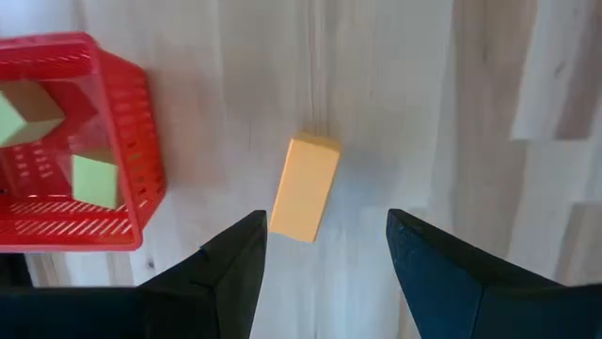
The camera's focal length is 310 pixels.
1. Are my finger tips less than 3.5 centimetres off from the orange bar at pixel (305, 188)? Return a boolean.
False
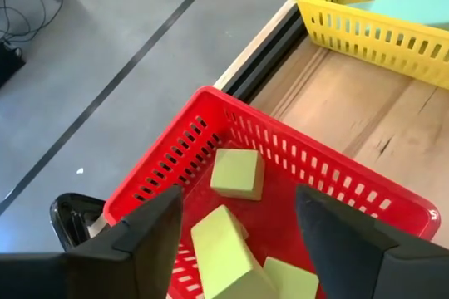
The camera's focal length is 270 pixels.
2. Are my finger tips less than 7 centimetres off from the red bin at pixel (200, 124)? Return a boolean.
False
